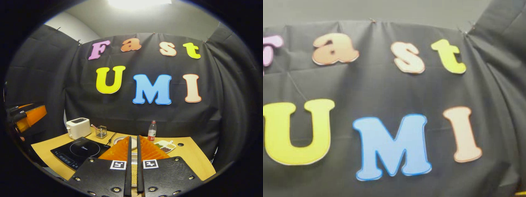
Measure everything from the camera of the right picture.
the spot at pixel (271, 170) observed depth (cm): 67.4
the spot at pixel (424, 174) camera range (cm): 90.4
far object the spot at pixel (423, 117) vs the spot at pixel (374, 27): spot at pixel (374, 27)
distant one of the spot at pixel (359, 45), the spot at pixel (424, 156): spot at pixel (359, 45)
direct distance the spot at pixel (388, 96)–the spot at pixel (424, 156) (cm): 37.8
